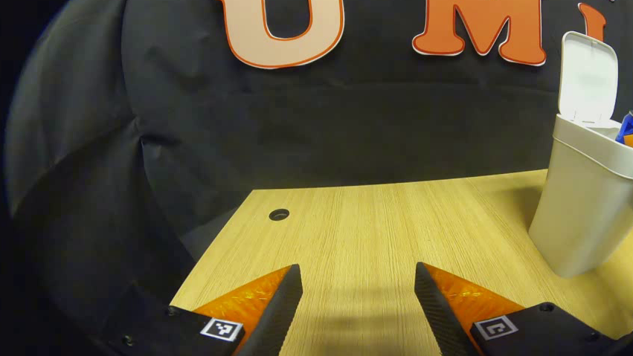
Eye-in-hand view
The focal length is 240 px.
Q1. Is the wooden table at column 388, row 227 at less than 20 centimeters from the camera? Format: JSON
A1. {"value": false}

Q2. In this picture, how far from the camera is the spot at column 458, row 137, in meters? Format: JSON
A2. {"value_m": 0.486}

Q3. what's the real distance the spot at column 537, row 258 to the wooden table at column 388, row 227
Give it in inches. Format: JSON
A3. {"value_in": 13.4}

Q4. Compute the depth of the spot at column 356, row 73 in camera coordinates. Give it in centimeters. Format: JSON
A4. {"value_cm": 43.7}

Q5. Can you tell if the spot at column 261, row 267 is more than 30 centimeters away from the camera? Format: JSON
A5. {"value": true}

